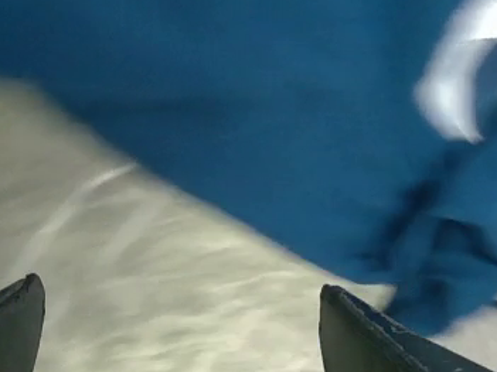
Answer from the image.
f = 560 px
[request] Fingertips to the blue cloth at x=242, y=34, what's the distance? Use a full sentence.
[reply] Distance from the claw tips to the blue cloth at x=242, y=34 is estimated at 10.7 cm.
